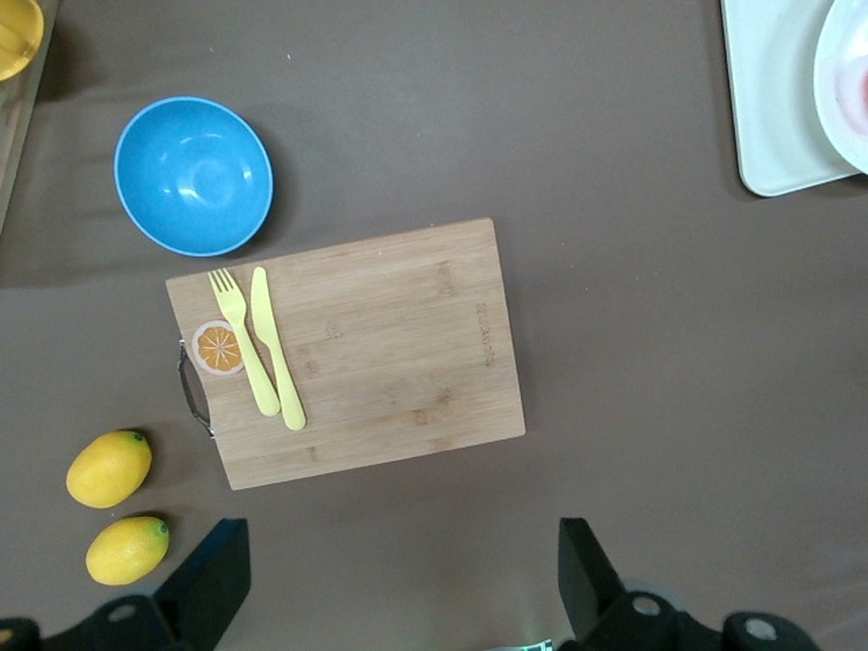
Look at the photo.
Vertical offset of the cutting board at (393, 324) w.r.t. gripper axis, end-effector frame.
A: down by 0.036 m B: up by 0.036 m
B: up by 0.036 m
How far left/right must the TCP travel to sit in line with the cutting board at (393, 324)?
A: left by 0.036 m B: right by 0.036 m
A: left by 0.036 m
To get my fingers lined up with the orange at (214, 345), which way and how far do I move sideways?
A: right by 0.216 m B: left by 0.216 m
B: left by 0.216 m
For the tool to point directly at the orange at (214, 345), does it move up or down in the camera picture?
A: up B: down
A: up
